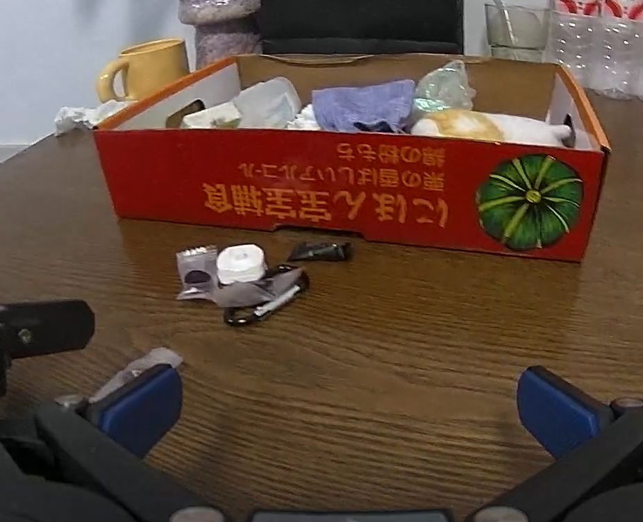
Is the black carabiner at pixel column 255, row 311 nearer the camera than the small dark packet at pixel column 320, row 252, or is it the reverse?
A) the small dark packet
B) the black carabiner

B)

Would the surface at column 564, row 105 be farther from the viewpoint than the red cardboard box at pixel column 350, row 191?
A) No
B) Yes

B)

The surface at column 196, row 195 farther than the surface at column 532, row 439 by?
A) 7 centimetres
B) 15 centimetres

B)

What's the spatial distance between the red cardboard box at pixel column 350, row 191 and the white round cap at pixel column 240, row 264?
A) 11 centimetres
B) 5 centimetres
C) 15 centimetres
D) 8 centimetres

D)

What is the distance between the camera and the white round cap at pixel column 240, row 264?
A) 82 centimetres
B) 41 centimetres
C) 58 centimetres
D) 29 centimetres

D)

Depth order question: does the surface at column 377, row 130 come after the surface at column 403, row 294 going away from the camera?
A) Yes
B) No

A)

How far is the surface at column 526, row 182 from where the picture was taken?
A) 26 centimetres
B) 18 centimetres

A)

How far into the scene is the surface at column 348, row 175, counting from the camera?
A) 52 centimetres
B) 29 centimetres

B)

